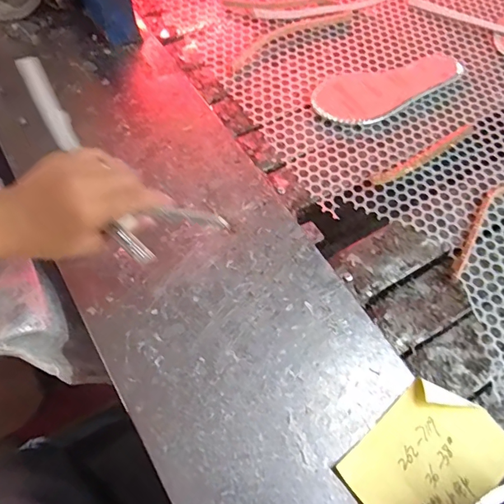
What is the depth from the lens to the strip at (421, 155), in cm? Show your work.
Edges: (372, 184), (473, 128)
Real span across the line of sight: about 14.7 cm
Apparent span = sqrt((473 - 372)^2 + (184 - 128)^2) = 115 px
Focal length: about 450 px
Distance from the camera = focal length * real span / apparent span = 450 * 14.7 / 115 = 57.5 cm
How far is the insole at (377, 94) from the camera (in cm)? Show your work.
Edges: (311, 104), (464, 71)
Real span across the line of sight: about 21.5 cm
Apparent span = sqrt((464 - 311)^2 + (104 - 71)^2) = 157 px
Distance from the camera = focal length * real span / apparent span = 450 * 21.5 / 157 = 61.6 cm
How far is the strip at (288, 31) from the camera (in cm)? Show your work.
Edges: (227, 69), (351, 11)
Real span across the line of sight: about 20.1 cm
Apparent span = sqrt((351 - 227)^2 + (69 - 11)^2) = 137 px
Distance from the camera = focal length * real span / apparent span = 450 * 20.1 / 137 = 66.0 cm
